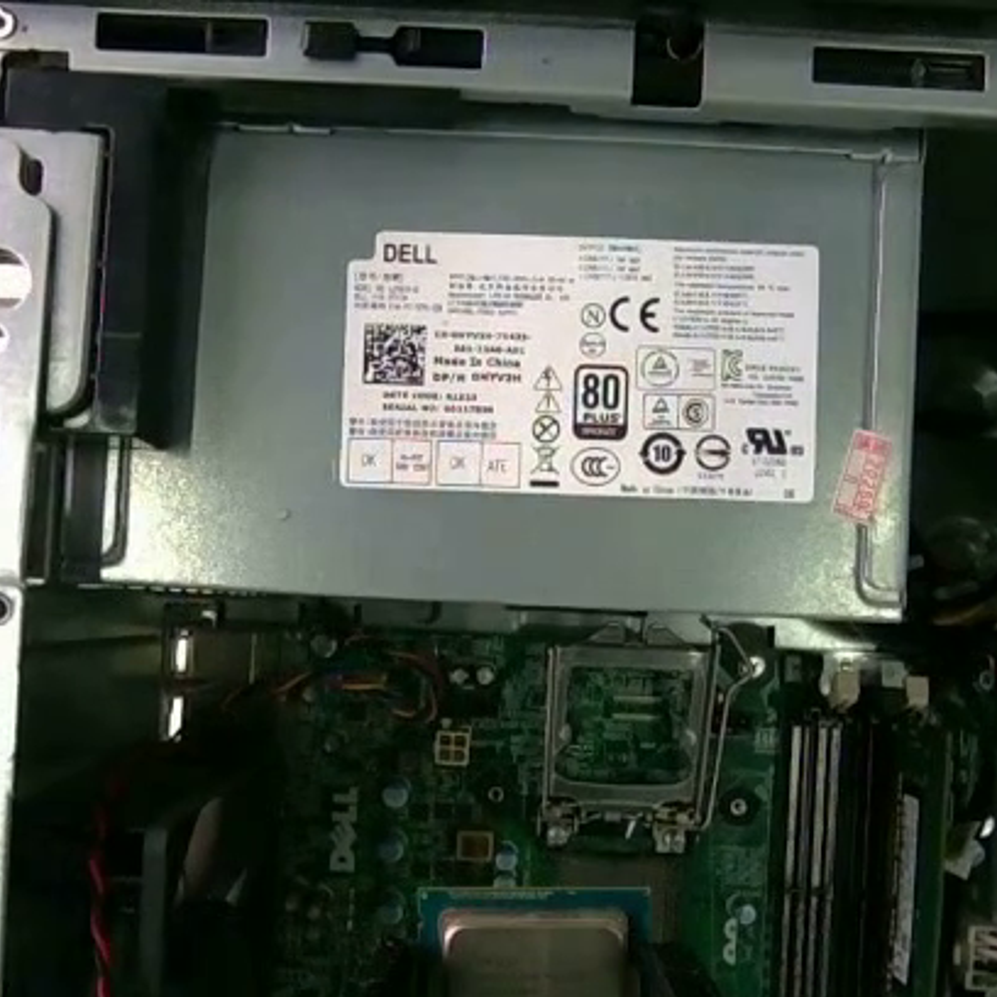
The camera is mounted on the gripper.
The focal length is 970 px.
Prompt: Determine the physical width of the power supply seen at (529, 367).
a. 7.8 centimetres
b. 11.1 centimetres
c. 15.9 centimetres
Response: a

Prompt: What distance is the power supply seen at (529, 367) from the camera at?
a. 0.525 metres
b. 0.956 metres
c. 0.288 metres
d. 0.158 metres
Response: d

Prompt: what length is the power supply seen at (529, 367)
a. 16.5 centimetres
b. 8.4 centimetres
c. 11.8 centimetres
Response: c

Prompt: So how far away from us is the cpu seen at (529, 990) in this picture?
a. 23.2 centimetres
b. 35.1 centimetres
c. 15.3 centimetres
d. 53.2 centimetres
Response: c

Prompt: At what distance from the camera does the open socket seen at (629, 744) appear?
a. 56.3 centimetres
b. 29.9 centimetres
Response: b

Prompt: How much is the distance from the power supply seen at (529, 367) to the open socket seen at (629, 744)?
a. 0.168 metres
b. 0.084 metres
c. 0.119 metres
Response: a

